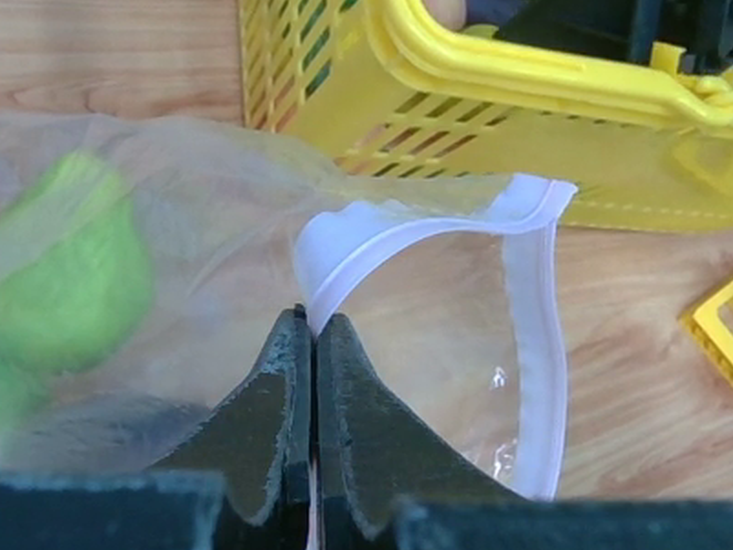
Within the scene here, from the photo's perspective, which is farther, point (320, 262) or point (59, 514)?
point (320, 262)

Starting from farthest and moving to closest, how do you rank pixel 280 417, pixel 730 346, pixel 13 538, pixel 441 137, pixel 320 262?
pixel 730 346, pixel 441 137, pixel 320 262, pixel 280 417, pixel 13 538

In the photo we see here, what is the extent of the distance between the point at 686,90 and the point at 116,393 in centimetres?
26.2

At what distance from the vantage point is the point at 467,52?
0.260 m

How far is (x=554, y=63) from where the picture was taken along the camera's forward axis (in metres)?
0.277

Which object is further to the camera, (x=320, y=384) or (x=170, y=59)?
(x=170, y=59)

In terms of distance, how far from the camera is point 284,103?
387mm

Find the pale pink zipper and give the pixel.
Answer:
[536, 331]

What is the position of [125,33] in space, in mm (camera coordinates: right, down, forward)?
(-146, -146, 464)

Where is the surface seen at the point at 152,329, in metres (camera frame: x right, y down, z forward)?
(-0.090, 0.023, 0.330)

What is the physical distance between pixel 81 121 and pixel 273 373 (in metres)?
0.365

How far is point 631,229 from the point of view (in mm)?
621

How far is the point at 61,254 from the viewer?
1.029 feet

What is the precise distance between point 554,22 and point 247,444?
30.8 cm

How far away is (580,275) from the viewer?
587 millimetres

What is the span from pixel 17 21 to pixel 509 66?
0.309m

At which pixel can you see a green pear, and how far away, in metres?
[74, 271], 0.312 metres

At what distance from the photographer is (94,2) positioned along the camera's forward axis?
1.508ft

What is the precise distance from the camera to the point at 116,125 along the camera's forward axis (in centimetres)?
42.9
